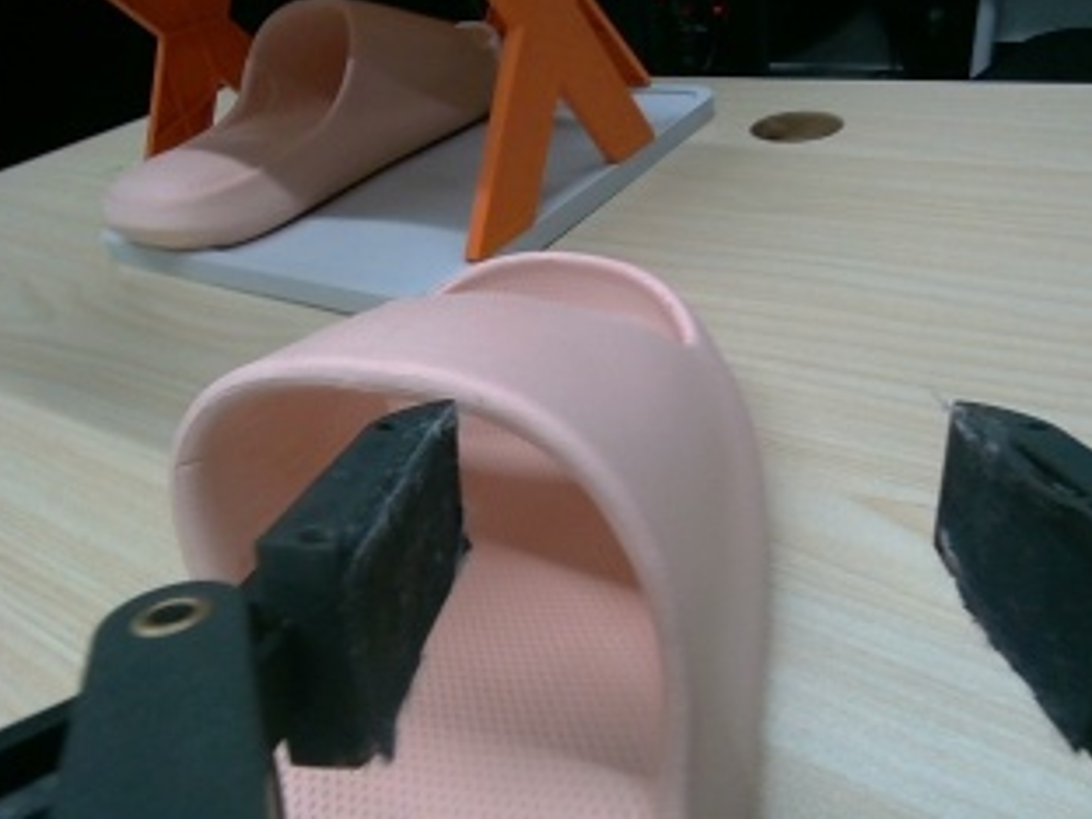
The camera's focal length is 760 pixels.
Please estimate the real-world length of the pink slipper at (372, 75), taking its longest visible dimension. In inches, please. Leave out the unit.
8.0
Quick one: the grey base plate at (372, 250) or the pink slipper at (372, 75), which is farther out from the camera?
pink slipper
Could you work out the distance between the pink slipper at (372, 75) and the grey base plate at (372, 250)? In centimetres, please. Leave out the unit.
12.3
